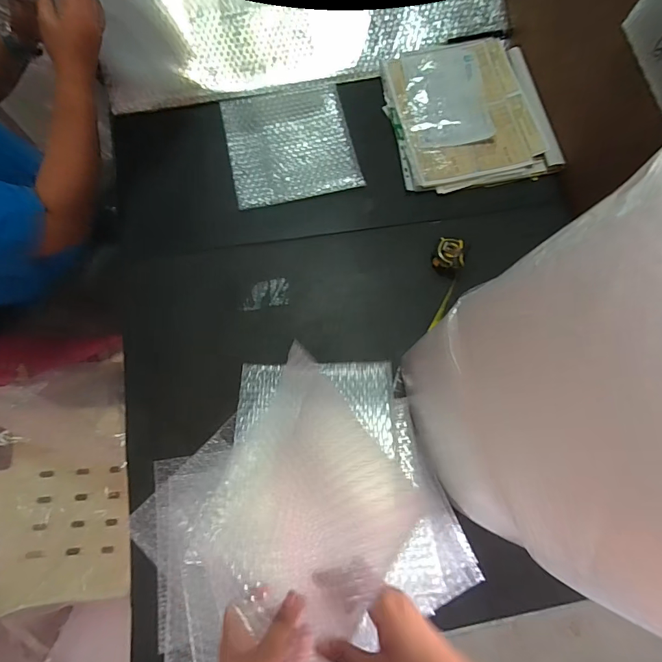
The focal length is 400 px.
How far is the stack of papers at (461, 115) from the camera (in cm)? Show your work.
Edges: (396, 140), (542, 104)
Real size ≈ 28.9 cm
Apparent size = √((542 − 396)² + (140 − 104)²) = 150 px
Distance = focal length × real size / apparent size = 400 × 28.9 / 150 = 77.1 cm
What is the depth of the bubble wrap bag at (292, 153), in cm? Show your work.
Edges: (229, 160), (350, 135)
Real size ≈ 23.5 cm
Apparent size = √((350 − 229)² + (160 − 135)²) = 124 px
Distance = focal length × real size / apparent size = 400 × 23.5 / 124 = 75.8 cm
